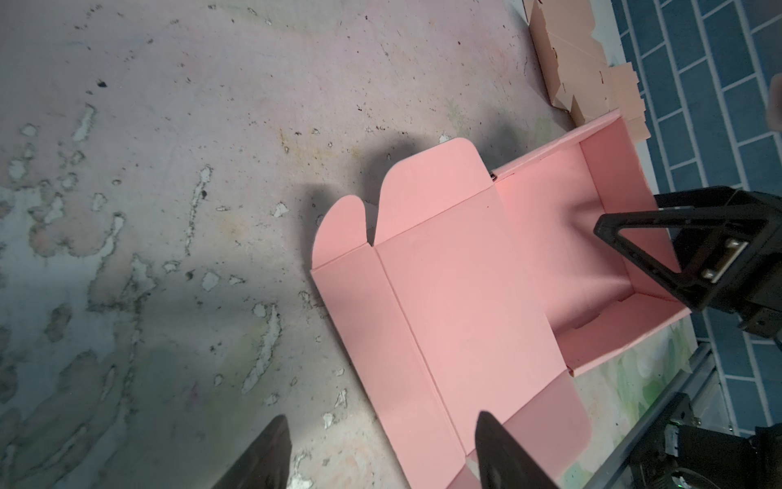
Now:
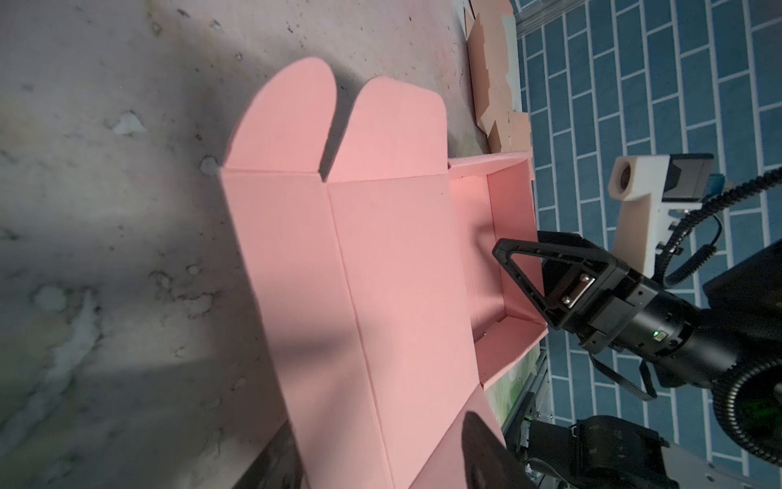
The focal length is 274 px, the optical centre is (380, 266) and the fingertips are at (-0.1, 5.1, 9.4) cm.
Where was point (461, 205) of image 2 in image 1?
[545, 187]
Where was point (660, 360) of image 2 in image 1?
out of view
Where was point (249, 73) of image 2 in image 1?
[337, 153]
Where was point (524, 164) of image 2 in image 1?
[618, 124]
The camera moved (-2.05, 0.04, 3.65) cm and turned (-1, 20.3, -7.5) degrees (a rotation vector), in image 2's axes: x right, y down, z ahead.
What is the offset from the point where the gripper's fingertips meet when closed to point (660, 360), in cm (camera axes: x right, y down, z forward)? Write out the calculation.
Match in image 1: out of view, so can't triangulate
Depth ~ 22.6 cm
Right of the camera ~ 23.2 cm
Down from the camera ~ 7.1 cm
Offset = (right, down, depth) - fingertips = (23.2, 7.1, 22.6) - (-0.1, 5.1, 9.4) = (23.3, 2.0, 13.2) cm
Between the fingers? no
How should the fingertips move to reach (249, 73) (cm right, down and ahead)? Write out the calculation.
Match in image 1: (337, 153)
Lens distortion: small
Corrected for the turn = (337, 153) rotated by (1, -20.3, 7.5) degrees = (245, 121)
Disparity in y = 121 - 73 = 48 px
Pixels from centre = 121 - 266 = -145 px
Depth = (focal length * move down - pixels from centre * move ahead) / disparity = (274 * 0.04 - (-145) * 3.65) / 48 = (10.96 - (-529.25)) / 48 = 540.21 / 48 = 11.3 cm
Right of the camera ~ -5.4 cm
Down from the camera ~ -7.5 cm
Offset = (right, down, depth) - fingertips = (-5.4, -7.5, 11.3) - (-0.1, 5.1, 9.4) = (-5.3, -12.6, 1.9) cm
Between the fingers? no
